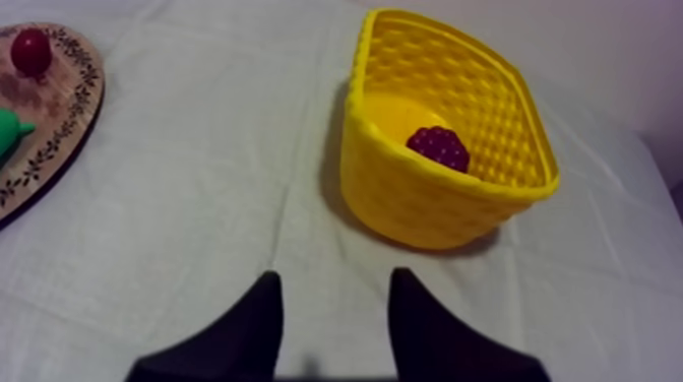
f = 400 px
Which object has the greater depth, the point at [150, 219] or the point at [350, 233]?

I think the point at [350, 233].

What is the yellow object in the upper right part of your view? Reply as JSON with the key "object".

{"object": "basket"}

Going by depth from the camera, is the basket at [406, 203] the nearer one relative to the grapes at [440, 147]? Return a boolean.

true

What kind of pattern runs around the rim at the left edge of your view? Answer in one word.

Leafy

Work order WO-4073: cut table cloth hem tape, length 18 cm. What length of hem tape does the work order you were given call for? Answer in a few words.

18 cm

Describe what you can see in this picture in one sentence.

A yellow basket with a dark purple-red berry-like item inside sits on a white cloth, with part of a decorated round plate holding a red and a green item at the left and two dark gripper fingers at the bottom.

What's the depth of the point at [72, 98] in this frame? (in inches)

11.8 inches.

